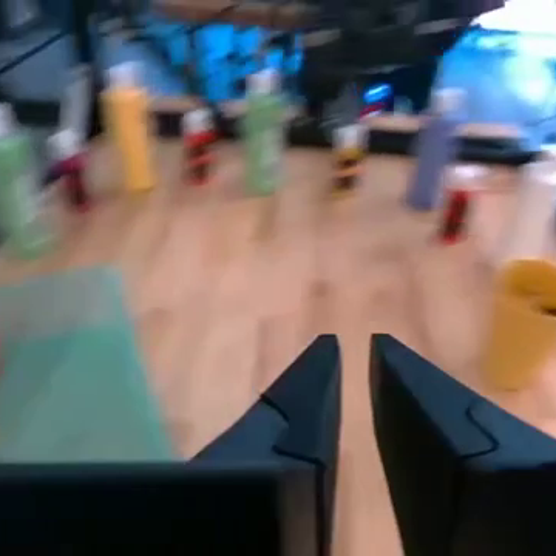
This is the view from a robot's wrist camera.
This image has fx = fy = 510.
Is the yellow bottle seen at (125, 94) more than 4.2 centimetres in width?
Yes

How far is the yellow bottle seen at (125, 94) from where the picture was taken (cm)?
61.4

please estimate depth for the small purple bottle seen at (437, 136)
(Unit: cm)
65.6

